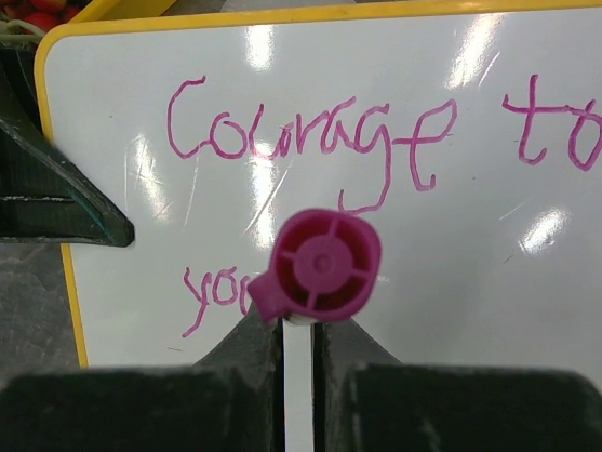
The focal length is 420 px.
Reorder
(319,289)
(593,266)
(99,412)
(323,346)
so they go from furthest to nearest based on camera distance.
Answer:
(593,266) → (323,346) → (319,289) → (99,412)

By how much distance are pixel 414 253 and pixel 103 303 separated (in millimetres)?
180

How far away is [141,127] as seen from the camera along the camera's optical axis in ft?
0.698

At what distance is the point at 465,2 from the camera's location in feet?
0.518

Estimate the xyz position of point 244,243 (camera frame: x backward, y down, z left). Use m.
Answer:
(-0.210, 0.009, 0.028)

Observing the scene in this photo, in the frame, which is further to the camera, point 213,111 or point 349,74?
point 213,111

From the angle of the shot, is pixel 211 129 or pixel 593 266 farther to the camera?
pixel 211 129

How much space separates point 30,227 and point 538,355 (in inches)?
10.46

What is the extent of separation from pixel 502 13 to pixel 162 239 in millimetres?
184

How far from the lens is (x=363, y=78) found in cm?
17.5

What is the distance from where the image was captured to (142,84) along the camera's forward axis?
20.7 cm

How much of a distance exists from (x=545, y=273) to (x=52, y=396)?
182mm

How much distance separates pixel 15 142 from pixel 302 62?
15.8 centimetres

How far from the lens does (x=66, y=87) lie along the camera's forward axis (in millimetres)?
220

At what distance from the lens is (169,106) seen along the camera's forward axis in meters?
0.205

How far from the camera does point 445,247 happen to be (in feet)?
0.590

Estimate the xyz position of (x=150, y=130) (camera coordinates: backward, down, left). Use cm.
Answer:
(-21.1, -4.8, 7.5)

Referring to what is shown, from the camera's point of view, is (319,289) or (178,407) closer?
(178,407)

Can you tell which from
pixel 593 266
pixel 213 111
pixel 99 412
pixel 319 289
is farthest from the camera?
pixel 213 111

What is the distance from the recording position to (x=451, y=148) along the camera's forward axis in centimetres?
17.1

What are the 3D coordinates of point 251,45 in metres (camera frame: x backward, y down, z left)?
(-0.187, -0.079, 0.022)

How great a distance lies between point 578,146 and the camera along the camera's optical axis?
158 mm

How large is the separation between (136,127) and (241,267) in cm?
8.8
